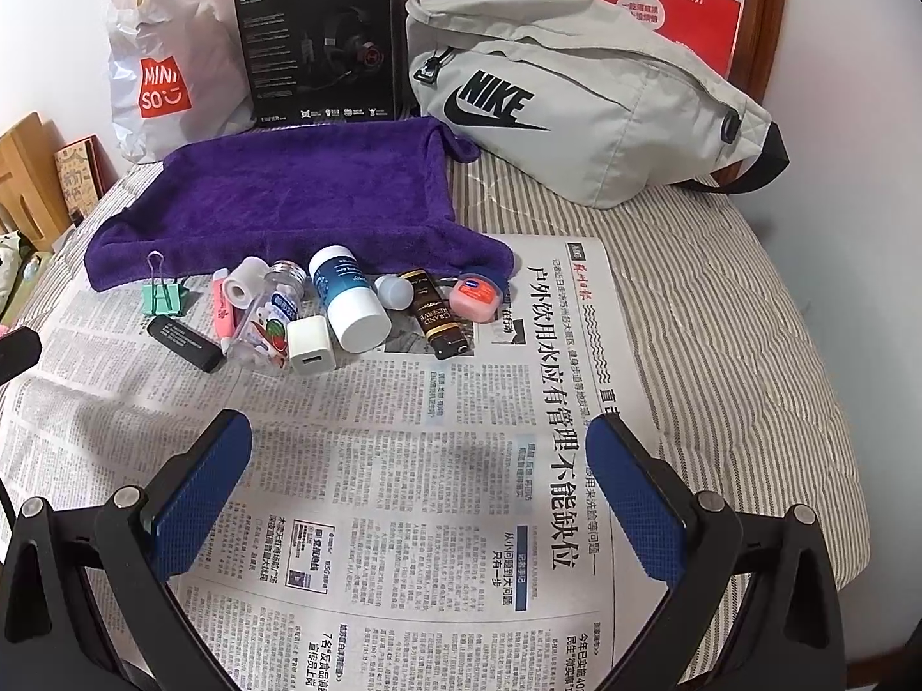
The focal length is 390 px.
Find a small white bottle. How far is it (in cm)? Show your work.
Pixel: (359, 320)
Edge pixels: (326, 309), (370, 286)
Apparent size = sqrt((370 - 326)^2 + (309 - 286)^2) = 50 px
Real size ≈ 3.2 cm
Depth = focal length * real size / apparent size = 390 * 3.2 / 50 = 25.0 cm
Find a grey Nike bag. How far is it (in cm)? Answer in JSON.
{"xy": [561, 84], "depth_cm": 31.3}
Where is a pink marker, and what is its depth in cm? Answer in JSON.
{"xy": [224, 324], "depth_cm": 26.4}
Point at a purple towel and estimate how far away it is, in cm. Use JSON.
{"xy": [274, 194], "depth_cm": 38.3}
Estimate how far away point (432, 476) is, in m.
0.199
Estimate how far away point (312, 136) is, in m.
0.423
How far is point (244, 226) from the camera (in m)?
0.350
